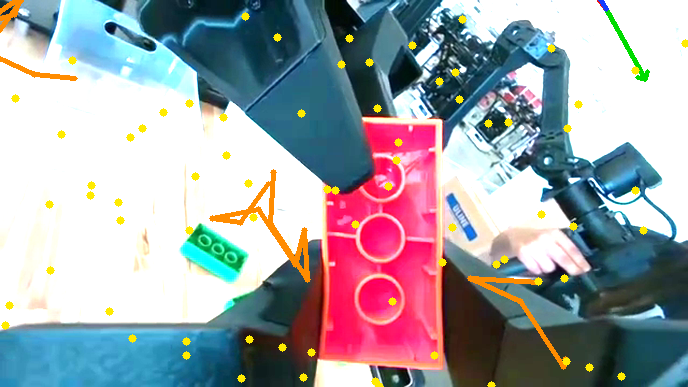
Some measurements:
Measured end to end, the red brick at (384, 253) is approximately 2.6 in.
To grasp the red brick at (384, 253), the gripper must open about 1.3 in.
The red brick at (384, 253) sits 3.8 in from the camera.
